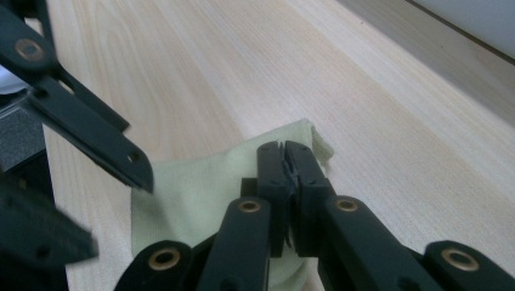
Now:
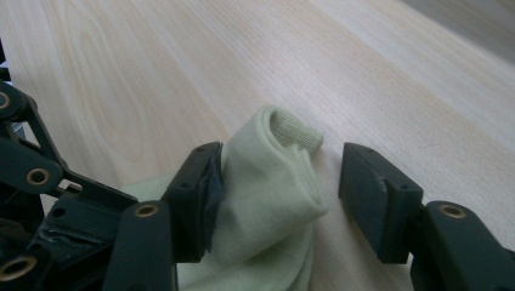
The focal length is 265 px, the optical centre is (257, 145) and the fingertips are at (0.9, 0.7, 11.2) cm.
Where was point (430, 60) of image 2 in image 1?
[420, 94]
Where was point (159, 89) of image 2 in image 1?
[181, 90]
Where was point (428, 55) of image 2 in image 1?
[418, 90]
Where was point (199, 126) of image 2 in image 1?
[215, 126]
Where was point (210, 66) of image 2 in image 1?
[230, 76]
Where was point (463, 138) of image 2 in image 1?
[443, 160]
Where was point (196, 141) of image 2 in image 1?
[211, 139]
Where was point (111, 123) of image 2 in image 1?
[130, 115]
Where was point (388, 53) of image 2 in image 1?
[386, 85]
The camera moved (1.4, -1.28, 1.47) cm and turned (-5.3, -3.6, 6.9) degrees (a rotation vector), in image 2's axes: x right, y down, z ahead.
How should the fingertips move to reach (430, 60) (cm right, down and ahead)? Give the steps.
Same point in image 1: (420, 94)
Lens distortion: small
Without the rotation = (420, 94) rotated by (5.3, 3.6, -6.9) degrees = (439, 44)
Shift in y = 44 - 60 = -16 px
Pixels from centre = 44 - 145 = -101 px
Depth = (focal length · move down - pixels from centre · move ahead) / shift = (265 · (-1.28) - (-101) · 1.47) / (-16) = (-339.2 - (-148.47)) / (-16) = -190.73 / (-16) = 11.9 cm
Right of the camera ≈ 7.9 cm
Down from the camera ≈ -3.9 cm
Offset = (right, down, depth) - fingertips = (7.9, -3.9, 11.9) - (0.9, 0.7, 11.2) = (7.0, -4.6, 0.7) cm
Would closing now pinch that exact spot? no
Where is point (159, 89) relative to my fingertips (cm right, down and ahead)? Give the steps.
Same point in image 1: (181, 90)
Lens distortion: small
Without the rotation = (181, 90) rotated by (5.3, 3.6, -6.9) degrees = (190, 74)
Shift in x = 190 - 159 = 31 px
Pixels from centre = 190 - 257 = -67 px
Depth = (focal length · move right - pixels from centre · move ahead) / shift = (265 · 1.4 - (-67) · 1.47) / 31 = (371 - (-98.49)) / 31 = 469.49 / 31 = 15.1 cm
Right of the camera = (x - centre x) · depth / focal length = (159 - 257) · 15.1 / 265 = -5.6 cm
Down from the camera = (y - centre y) · depth / focal length = (89 - 145) · 15.1 / 265 = -3.2 cm
Offset = (right, down, depth) - fingertips = (-5.6, -3.2, 15.1) - (0.9, 0.7, 11.2) = (-6.5, -3.9, 3.9) cm
Would closing now pinch that exact spot? no
